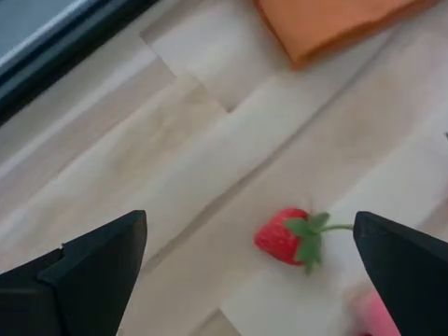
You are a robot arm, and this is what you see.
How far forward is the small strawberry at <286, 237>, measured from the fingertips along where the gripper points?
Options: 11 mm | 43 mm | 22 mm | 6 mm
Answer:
43 mm
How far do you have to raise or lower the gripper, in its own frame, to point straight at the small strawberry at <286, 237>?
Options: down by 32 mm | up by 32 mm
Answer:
down by 32 mm
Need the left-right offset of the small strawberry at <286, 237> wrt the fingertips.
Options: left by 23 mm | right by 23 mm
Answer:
right by 23 mm
